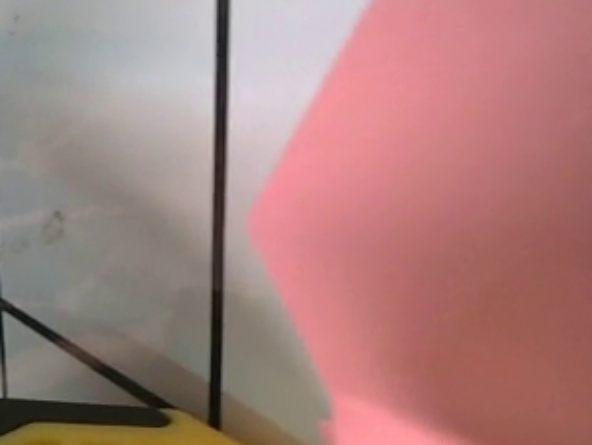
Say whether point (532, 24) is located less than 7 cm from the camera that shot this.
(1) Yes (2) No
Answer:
2
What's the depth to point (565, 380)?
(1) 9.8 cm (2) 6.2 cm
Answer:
1
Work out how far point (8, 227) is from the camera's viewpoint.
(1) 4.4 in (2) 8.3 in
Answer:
2
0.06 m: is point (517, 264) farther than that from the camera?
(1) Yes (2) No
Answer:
1
